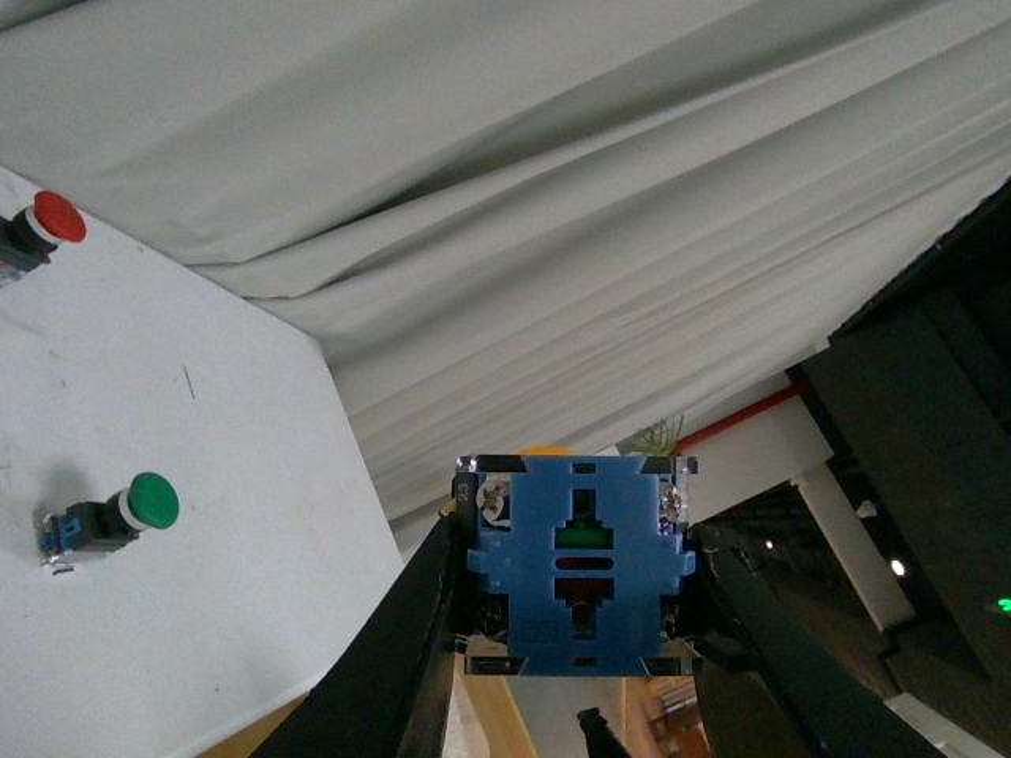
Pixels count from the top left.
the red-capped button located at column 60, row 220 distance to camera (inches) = 16.7
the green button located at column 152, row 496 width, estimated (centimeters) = 3.0
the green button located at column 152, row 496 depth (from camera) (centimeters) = 38.9
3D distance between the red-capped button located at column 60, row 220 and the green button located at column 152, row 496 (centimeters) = 20.3
